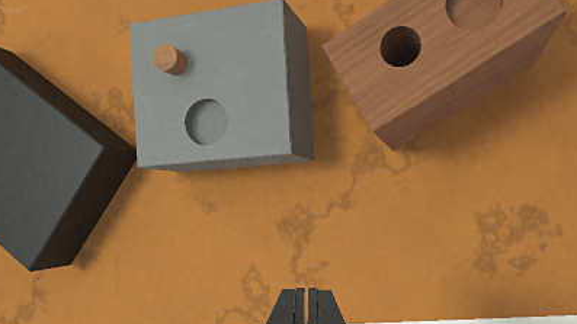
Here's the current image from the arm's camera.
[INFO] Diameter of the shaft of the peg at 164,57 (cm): 1
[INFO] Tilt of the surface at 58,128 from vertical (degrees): 90
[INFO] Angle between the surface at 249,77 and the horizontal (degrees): 0
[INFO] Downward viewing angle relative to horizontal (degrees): 73
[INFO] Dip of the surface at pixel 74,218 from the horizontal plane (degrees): 90
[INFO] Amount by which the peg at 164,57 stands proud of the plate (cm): 1
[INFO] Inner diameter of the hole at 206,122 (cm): 2
